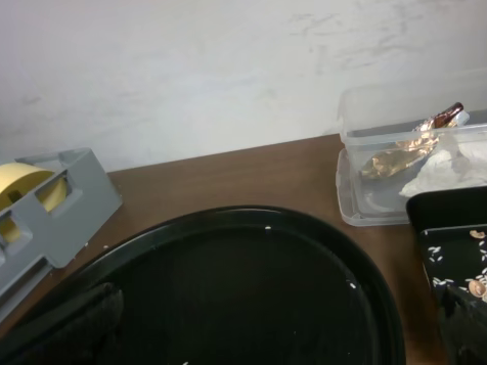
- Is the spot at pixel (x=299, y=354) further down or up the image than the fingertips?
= down
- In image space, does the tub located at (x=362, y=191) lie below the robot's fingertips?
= no
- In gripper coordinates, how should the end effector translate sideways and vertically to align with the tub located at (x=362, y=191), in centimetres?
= 8.9 to the right and 9.0 down
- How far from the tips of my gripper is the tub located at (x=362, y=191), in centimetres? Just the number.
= 28.1
